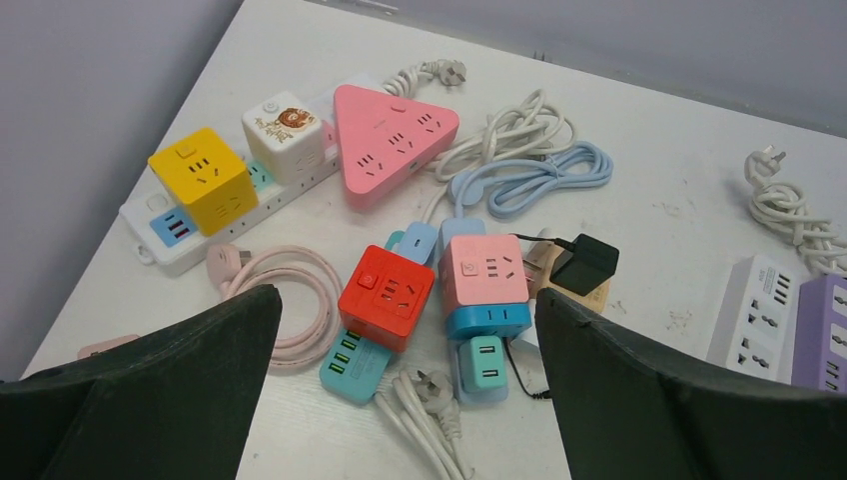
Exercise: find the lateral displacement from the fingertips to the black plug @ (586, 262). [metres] right: 0.130
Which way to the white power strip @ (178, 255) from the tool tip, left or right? left
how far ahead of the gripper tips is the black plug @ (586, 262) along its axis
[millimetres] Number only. 119
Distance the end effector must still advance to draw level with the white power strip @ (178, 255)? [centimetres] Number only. 15.2
